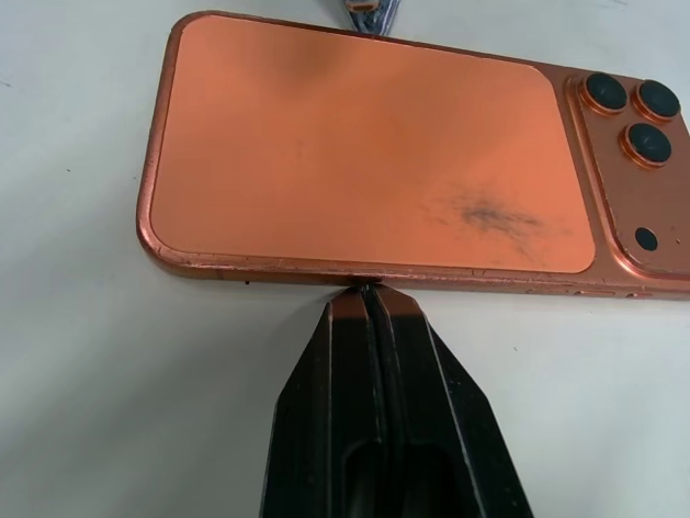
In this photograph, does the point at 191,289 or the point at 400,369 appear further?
the point at 191,289

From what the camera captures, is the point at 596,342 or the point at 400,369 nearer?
the point at 400,369

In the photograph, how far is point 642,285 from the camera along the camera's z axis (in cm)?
10.8

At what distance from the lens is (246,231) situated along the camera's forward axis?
0.09 m

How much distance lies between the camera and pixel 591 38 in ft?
0.52

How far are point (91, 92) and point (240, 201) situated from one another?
0.06 metres

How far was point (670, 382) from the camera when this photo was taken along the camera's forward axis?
10.9 centimetres

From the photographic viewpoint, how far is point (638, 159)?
12.3 centimetres

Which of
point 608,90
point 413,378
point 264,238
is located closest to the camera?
point 413,378

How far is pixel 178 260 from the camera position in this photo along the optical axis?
0.283ft

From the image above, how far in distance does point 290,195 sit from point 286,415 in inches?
2.00

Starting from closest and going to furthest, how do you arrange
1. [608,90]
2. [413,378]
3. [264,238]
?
[413,378] < [264,238] < [608,90]

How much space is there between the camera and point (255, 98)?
103 millimetres

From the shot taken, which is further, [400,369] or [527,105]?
[527,105]

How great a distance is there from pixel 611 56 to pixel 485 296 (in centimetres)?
11.5

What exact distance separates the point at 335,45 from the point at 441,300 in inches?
2.85

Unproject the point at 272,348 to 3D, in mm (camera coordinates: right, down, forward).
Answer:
(-15, 19, 92)

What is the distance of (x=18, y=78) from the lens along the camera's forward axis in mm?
107

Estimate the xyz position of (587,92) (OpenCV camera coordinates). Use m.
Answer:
(0.071, -0.049, 0.127)

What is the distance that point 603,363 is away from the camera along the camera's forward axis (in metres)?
0.11

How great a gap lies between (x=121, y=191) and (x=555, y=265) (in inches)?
4.19

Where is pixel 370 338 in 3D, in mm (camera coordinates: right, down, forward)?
(4, 13, 71)
